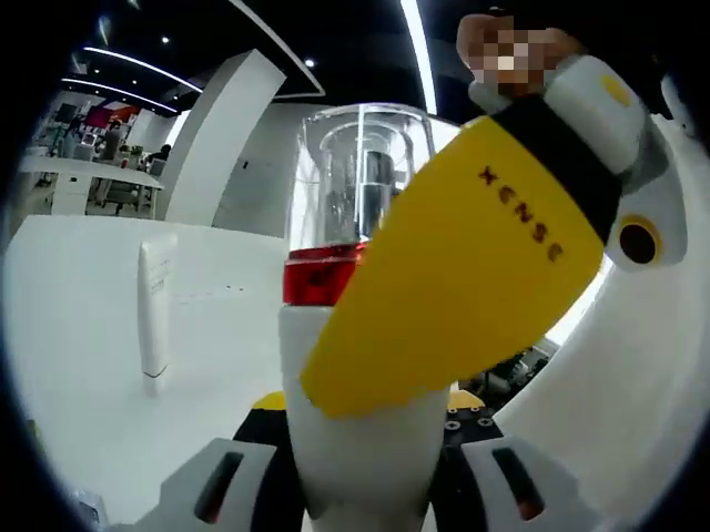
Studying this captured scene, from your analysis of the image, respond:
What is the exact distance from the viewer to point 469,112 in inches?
77.97

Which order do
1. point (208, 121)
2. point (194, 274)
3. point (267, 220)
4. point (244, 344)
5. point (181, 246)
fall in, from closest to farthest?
point (244, 344)
point (194, 274)
point (181, 246)
point (208, 121)
point (267, 220)

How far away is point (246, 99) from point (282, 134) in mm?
953

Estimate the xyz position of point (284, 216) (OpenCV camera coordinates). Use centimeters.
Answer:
(-100.4, -80.1, 270.7)

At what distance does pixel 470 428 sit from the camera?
0.204ft

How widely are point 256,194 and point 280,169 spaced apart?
18.53 inches

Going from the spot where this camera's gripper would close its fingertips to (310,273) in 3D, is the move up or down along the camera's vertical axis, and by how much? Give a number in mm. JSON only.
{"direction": "up", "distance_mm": 52}

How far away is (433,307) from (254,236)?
4.227 ft

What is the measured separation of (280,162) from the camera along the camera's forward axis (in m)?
2.70

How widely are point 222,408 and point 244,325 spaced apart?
0.21 meters

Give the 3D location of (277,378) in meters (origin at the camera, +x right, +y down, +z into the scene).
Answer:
(-0.133, 0.148, 0.317)

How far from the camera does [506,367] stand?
1.41 metres

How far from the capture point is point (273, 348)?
38.3 centimetres

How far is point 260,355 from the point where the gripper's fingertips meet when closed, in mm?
288

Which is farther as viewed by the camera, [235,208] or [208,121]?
[235,208]

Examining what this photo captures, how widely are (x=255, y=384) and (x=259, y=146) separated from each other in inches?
139.65

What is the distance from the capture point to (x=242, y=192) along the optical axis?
2.83 m

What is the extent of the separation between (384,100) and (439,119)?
749 millimetres

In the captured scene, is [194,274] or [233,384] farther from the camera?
[194,274]

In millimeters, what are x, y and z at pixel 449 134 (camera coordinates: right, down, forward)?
(971, -1691, 2187)

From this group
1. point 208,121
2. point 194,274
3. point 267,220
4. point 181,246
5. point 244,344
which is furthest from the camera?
point 267,220

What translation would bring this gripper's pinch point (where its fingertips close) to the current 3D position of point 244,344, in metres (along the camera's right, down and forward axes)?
(-0.203, 0.057, 0.227)

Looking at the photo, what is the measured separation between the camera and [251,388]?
26.9 cm

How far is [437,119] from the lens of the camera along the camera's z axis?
2.17 metres

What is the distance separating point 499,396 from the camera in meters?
1.33

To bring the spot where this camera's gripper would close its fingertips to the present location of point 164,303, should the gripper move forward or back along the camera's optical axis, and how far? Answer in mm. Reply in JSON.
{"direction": "forward", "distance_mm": 44}

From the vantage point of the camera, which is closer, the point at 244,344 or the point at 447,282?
the point at 447,282
